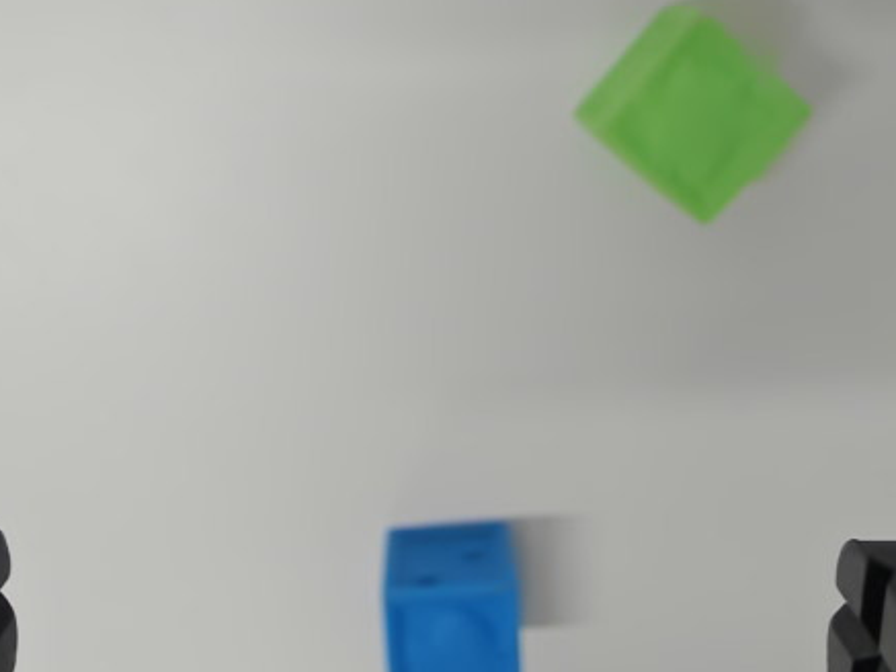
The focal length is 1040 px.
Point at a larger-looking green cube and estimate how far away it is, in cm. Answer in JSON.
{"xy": [694, 113], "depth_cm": 36.2}
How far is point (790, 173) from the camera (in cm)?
41.8
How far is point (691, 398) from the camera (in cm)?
44.3
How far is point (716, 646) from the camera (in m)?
0.47
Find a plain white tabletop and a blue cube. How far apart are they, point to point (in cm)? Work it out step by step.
Plain white tabletop: pixel (142, 201), depth ≈ 41.4 cm
Blue cube: pixel (452, 615), depth ≈ 40.8 cm
Gap in the image plane ≈ 20.4 cm
Depth gap = 41.4 - 40.8 = 0.6 cm
Straight-line distance = √(gap in the image plane² + depth gap²) = √(20.4² + 0.6²) = 20.4 cm
